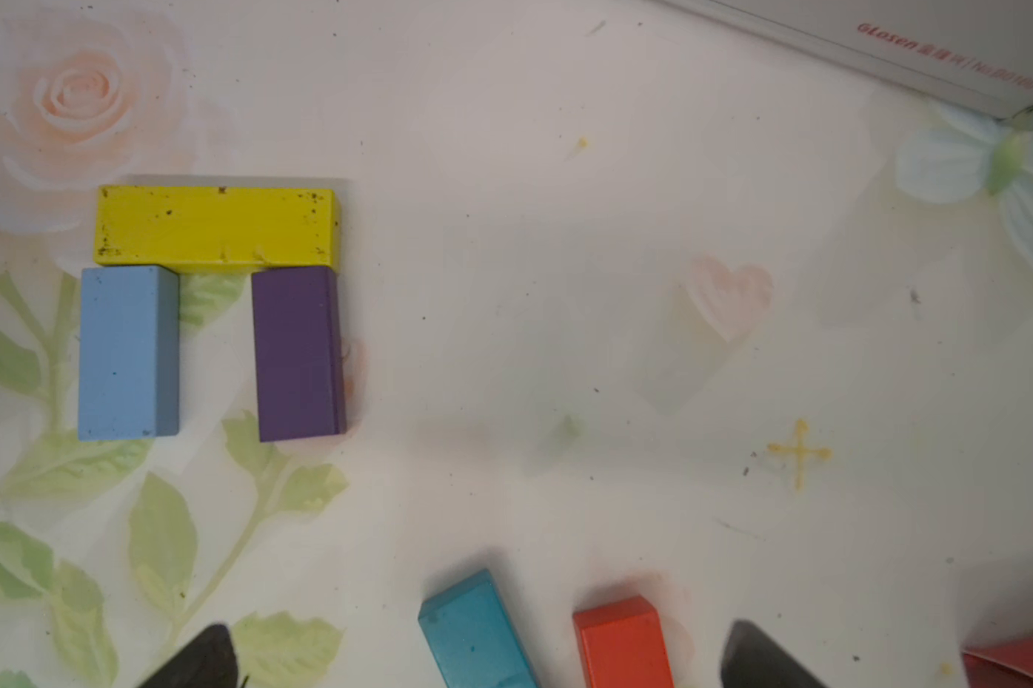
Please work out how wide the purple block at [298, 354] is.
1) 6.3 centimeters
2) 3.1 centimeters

2)

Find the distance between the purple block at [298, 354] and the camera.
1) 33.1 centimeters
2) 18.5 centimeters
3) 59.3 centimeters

2)

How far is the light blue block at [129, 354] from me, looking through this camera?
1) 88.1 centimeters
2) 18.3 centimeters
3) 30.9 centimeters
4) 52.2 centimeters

2)

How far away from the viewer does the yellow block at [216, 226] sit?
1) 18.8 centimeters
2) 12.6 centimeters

1)

